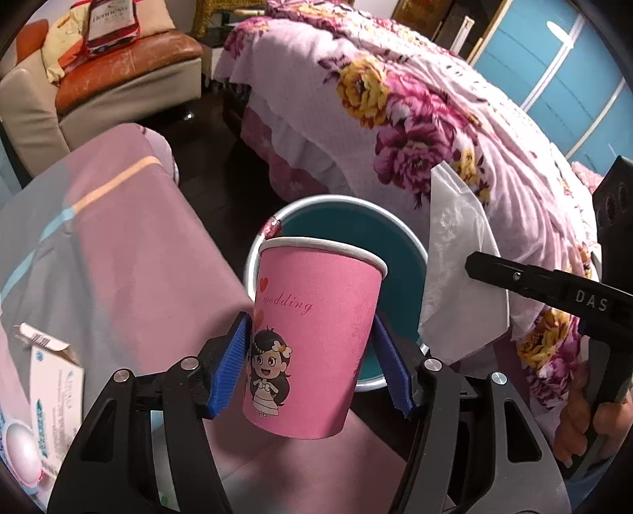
Operator: How far should the jaws open to grab the cup at (317,288)? Reply in plain English.
Robot: Just about 0.049 m.
